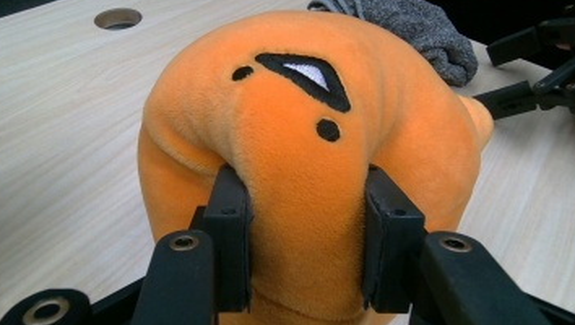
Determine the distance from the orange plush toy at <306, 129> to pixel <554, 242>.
approx. 23.4 centimetres
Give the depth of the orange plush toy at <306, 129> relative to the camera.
approx. 8.3 centimetres
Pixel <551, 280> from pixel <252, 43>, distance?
approx. 22.9 centimetres
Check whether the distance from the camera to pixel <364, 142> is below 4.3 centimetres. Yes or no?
no
